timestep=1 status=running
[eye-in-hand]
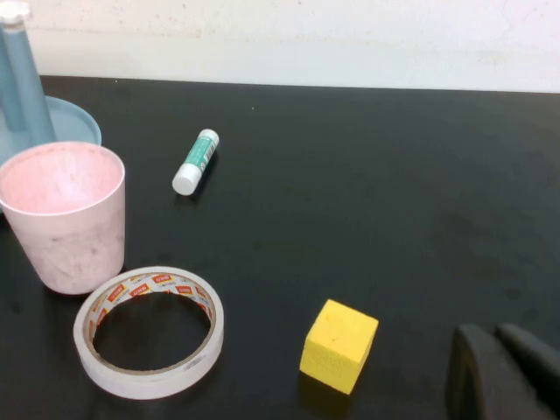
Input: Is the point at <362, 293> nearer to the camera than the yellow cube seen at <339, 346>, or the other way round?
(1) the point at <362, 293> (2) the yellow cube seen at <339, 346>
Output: (2)
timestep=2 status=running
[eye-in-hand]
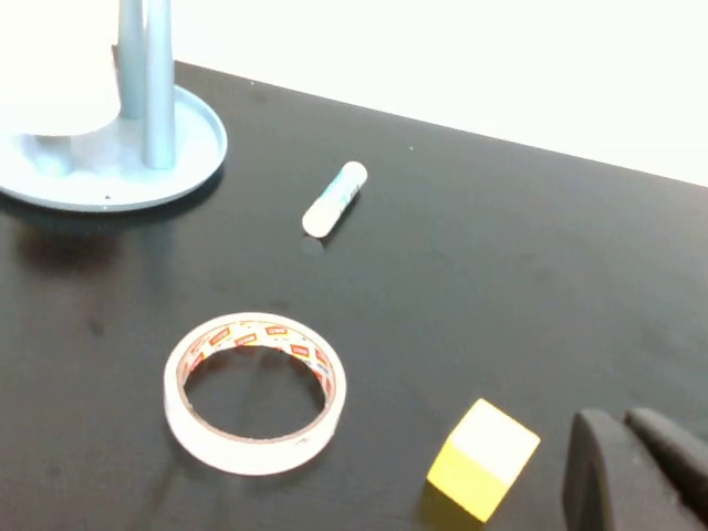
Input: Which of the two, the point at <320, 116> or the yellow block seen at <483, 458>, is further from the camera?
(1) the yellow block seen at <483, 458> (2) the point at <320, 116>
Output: (2)
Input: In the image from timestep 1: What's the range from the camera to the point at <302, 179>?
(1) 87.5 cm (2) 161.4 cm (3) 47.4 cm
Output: (3)
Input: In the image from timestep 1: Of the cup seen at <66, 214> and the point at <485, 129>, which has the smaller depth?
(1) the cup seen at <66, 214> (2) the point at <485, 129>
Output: (1)
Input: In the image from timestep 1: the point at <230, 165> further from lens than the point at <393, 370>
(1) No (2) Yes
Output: (2)
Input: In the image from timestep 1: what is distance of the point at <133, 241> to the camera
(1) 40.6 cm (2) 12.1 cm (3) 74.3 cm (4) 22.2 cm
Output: (1)
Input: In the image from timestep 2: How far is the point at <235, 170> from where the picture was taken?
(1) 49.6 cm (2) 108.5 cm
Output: (1)
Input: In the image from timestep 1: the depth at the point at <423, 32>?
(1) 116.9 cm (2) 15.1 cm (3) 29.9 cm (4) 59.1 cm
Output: (4)
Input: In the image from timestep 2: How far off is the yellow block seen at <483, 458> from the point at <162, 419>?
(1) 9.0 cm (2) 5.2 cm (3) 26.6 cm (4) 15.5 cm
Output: (4)
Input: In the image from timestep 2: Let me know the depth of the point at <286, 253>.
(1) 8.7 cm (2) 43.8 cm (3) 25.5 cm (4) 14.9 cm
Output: (2)
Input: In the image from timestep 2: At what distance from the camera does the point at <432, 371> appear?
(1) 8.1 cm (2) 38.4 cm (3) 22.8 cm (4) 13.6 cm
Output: (2)
